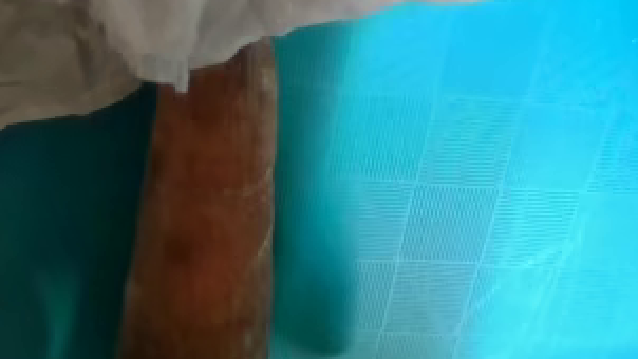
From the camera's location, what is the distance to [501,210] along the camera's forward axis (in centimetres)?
10.5

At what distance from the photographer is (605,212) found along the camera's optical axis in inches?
4.28

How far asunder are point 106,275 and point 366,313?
1.58 inches

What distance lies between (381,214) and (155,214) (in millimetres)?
35

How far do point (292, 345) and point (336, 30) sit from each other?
0.163ft

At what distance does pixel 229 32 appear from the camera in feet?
0.200

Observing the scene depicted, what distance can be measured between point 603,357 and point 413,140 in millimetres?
54

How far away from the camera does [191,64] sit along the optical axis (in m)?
0.064

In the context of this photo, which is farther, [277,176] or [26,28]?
[277,176]

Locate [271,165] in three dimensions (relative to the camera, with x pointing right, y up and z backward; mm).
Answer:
(-6, 2, -86)

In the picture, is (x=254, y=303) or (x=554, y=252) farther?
(x=554, y=252)

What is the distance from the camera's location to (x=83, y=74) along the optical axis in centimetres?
7.7

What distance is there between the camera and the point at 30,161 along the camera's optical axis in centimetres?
8.8

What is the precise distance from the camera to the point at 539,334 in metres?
0.117

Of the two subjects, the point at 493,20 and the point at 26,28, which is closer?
the point at 26,28

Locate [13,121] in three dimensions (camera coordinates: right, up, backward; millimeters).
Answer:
(-37, 7, -79)

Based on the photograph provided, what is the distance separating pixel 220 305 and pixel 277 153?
0.023m

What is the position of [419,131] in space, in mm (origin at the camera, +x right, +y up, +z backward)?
(13, 7, -97)

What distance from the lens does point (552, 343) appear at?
0.387 ft

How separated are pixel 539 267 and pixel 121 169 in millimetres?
65

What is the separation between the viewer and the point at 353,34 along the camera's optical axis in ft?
0.294
